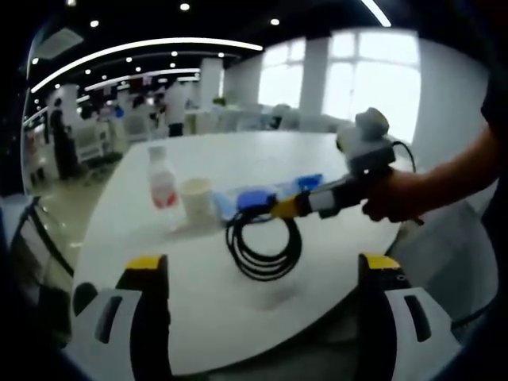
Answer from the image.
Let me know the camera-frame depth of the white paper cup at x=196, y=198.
29.7 centimetres
